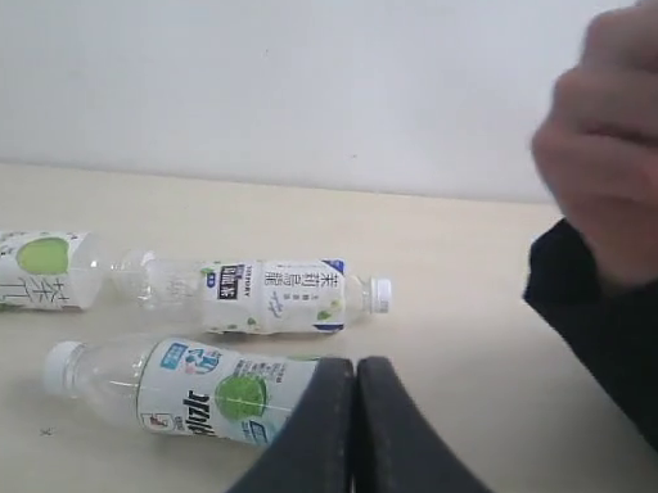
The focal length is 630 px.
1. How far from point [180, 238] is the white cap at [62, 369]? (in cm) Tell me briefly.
Between the white cap at [62, 369] and point [180, 238], the distance is 23.8 centimeters.
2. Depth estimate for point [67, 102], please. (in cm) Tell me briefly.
The estimated depth of point [67, 102] from the camera is 77.2 centimeters.
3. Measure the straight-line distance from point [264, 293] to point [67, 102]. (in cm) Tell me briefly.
From point [264, 293] to point [67, 102] it is 41.4 centimeters.
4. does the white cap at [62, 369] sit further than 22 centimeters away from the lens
Yes
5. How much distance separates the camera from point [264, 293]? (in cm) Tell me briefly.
In camera coordinates, point [264, 293] has a depth of 52.8 centimeters.
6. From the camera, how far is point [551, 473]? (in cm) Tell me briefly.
The depth of point [551, 473] is 43.7 centimeters.
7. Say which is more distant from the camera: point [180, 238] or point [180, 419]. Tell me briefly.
Ranking point [180, 238] and point [180, 419] by depth, the farther comes out as point [180, 238].
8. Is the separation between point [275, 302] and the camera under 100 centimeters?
Yes
